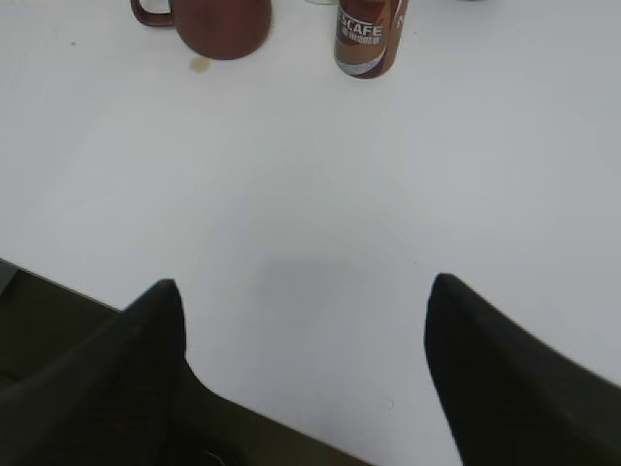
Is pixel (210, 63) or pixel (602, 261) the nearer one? Of the two, pixel (210, 63) and pixel (602, 261), the one nearest the camera is pixel (602, 261).
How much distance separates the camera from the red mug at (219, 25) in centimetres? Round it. The z-distance from the camera to the red mug at (219, 25) is 40 centimeters.
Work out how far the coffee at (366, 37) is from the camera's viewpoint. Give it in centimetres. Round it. The range from the camera to the coffee at (366, 37) is 39 centimeters.
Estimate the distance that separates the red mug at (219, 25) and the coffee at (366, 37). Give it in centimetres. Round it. The Euclidean distance from the red mug at (219, 25) to the coffee at (366, 37) measures 12 centimeters.
